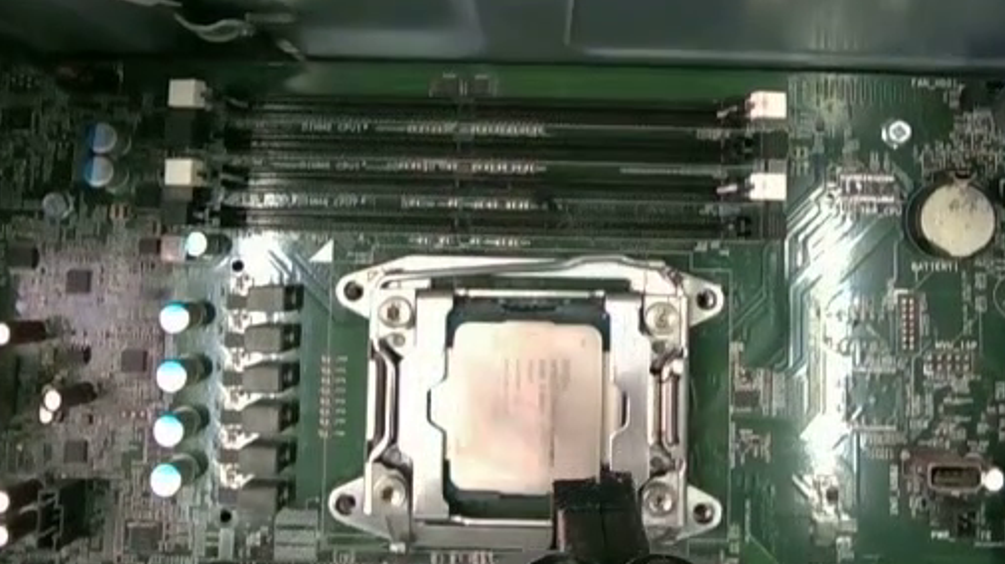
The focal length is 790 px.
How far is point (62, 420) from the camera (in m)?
0.207
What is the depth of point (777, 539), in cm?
20.7
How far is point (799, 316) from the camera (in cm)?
21.1
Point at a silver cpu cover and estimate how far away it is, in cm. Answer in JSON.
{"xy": [525, 374], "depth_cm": 20.1}
